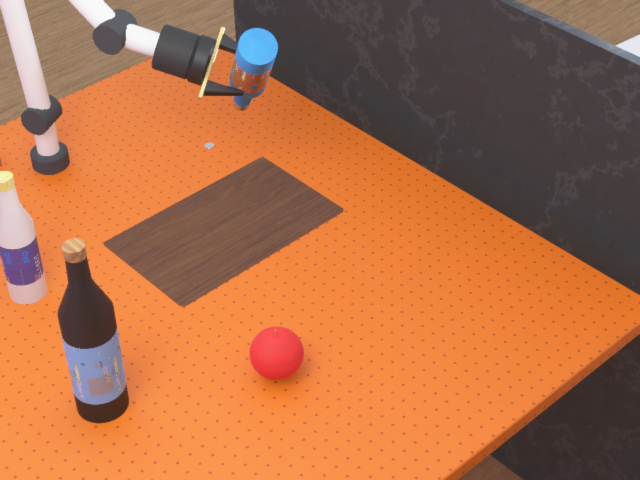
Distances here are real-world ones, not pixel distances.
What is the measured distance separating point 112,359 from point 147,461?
5.90 inches

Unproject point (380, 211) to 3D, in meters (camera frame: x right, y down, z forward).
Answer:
(0.105, -0.049, 2.091)

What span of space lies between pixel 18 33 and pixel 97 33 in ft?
0.672

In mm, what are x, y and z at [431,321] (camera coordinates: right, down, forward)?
(174, 127, 1878)

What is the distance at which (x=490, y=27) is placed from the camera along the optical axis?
2.044 m

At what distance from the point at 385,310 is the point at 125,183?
0.565 metres

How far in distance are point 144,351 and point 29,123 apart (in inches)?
20.87

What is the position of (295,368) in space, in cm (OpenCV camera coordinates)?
(-3.6, 18.7, 175.7)

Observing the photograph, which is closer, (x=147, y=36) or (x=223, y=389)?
(x=223, y=389)

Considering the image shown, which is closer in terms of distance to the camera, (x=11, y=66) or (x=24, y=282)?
(x=24, y=282)

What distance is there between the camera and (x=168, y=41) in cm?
187.6

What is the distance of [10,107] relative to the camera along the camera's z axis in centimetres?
371.4

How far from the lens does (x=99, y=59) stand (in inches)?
154.55

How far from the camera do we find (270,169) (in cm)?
218.7

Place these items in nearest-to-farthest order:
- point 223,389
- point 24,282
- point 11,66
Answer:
point 223,389 → point 24,282 → point 11,66

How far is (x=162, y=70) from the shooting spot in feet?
6.243

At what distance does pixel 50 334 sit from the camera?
1.866 meters

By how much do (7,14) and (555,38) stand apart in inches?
35.42

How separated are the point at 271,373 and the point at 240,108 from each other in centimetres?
50.0

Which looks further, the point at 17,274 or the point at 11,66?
the point at 11,66

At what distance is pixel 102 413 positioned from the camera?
1.712 meters

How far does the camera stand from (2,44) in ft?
13.142

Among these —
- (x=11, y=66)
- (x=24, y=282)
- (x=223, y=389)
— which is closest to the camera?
(x=223, y=389)
